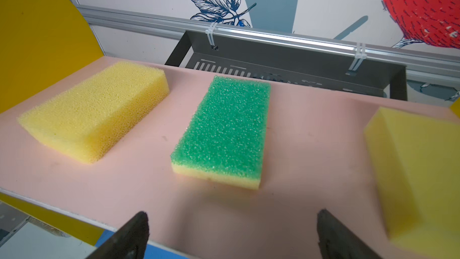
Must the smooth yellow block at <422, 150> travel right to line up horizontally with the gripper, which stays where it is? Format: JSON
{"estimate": false}
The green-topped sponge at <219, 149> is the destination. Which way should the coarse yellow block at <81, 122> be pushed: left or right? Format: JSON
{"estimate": "right"}
